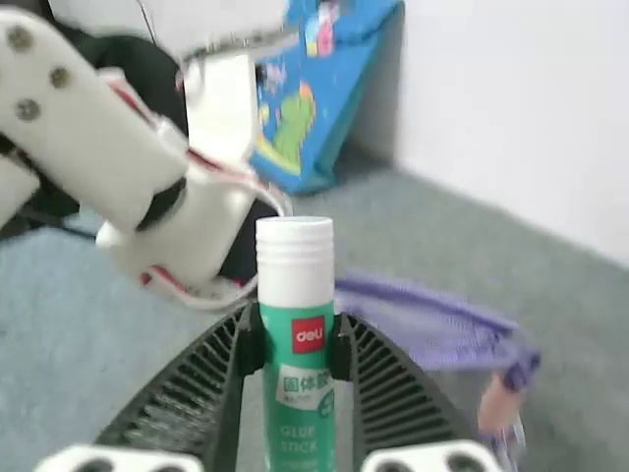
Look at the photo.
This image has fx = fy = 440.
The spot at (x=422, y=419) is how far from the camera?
83 millimeters.
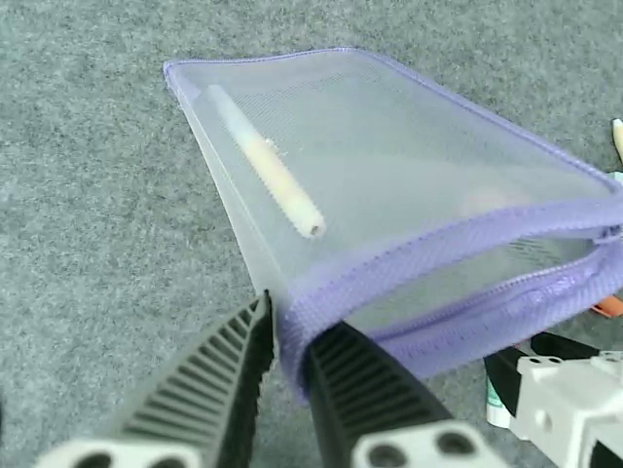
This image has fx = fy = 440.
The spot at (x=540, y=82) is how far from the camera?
313 millimeters.
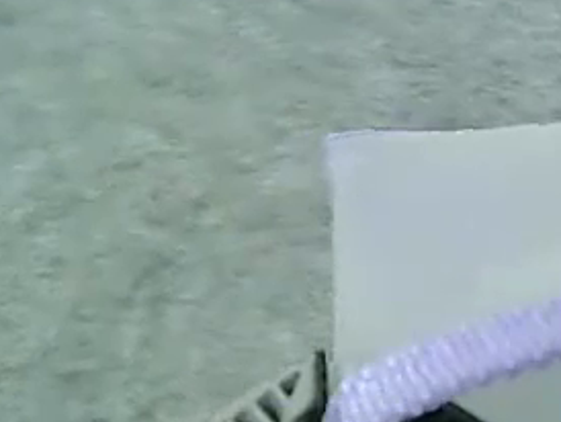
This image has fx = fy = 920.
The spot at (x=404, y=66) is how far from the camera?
336 millimeters.
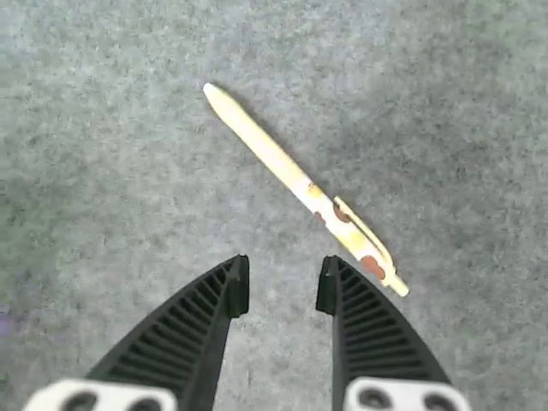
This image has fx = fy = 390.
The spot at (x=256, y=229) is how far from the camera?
201 millimeters.
